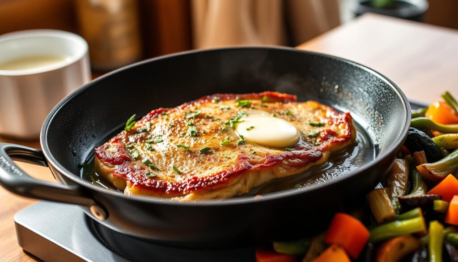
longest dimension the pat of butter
Roughly 5.3 centimeters.
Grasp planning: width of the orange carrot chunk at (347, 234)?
Roughly 2.8 centimeters.
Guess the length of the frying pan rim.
It measures roughly 24.7 centimeters.
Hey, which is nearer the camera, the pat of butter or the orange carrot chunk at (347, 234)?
Pretty sure it's the orange carrot chunk.
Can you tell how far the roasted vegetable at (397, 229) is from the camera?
It's 52.8 centimeters away.
